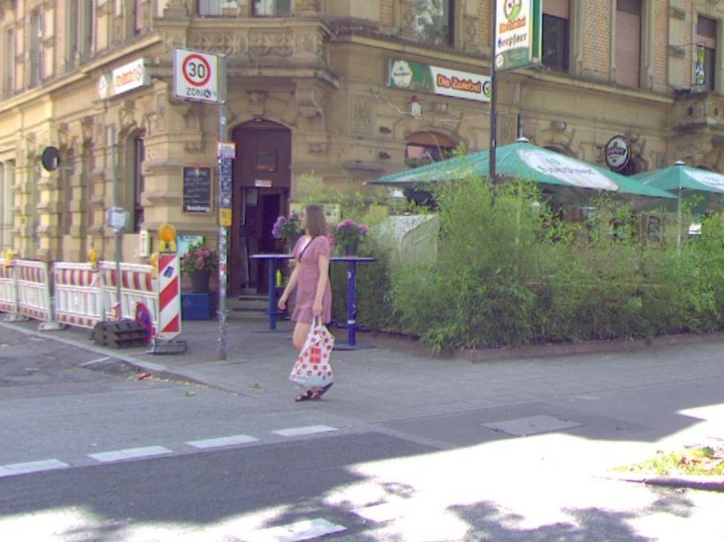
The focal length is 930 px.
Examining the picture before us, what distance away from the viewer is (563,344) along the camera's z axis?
12.2 metres

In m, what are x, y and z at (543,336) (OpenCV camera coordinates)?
(2.39, 0.83, 11.98)

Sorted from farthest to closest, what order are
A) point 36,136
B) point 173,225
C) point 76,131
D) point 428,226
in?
point 36,136, point 76,131, point 173,225, point 428,226

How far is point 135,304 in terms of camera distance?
44.6 ft

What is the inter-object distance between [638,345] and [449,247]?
3099 millimetres

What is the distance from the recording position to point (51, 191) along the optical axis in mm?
24642

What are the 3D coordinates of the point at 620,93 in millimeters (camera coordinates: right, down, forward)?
(6088, -4003, 21126)

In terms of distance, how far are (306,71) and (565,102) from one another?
7042 millimetres

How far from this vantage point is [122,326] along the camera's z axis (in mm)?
13308

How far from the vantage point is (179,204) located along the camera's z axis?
17.7 metres

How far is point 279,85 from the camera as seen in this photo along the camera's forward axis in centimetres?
1723

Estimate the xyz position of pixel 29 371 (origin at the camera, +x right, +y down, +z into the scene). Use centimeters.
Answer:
(-391, 115, 1174)

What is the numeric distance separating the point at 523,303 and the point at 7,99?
19984mm

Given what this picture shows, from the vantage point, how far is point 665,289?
13.0 meters

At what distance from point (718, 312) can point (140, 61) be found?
11582 mm

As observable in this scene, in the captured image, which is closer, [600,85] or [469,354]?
[469,354]

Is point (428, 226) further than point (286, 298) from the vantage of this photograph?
Yes

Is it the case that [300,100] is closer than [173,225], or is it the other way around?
[300,100]

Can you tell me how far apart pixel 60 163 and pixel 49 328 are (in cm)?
913

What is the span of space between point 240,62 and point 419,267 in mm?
5663

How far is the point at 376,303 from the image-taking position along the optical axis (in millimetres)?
13444

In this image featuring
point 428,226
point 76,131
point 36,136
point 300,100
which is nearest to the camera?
point 428,226

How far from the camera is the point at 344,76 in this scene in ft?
55.8
